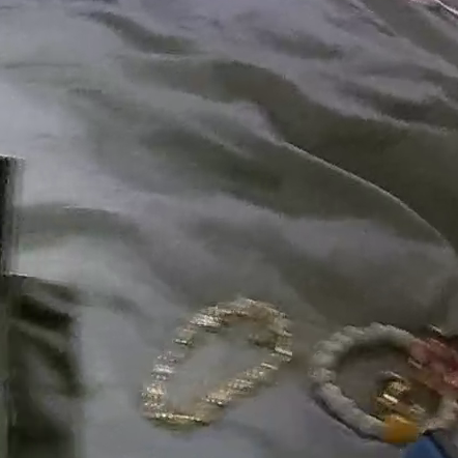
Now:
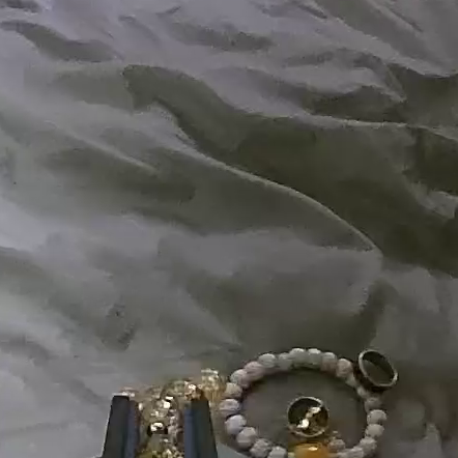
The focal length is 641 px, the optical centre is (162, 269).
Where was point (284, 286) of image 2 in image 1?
[368, 270]
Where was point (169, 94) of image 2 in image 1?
[257, 89]
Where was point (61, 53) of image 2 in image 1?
[146, 45]
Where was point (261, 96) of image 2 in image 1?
[340, 99]
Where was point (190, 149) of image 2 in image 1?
[280, 140]
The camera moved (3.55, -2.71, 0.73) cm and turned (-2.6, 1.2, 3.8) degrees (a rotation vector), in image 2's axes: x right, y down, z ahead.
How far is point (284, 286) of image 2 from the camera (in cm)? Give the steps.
Same point in image 1: (368, 270)
Lens distortion: too large to triangulate
Depth by eye ≈ 29.0 cm
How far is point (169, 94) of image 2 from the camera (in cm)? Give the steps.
Same point in image 1: (257, 89)
Lens distortion: too large to triangulate
Depth by eye ≈ 34.9 cm
